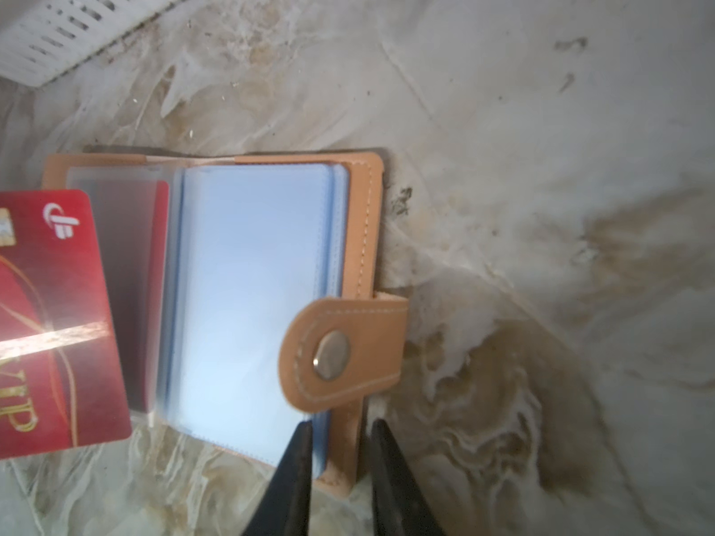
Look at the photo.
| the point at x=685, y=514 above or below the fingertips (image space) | below |
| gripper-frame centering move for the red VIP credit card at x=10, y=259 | left by 10.5 centimeters and up by 4.7 centimeters |
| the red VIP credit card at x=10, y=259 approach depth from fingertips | 2.2 centimeters |
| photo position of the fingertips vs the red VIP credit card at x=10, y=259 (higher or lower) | lower |
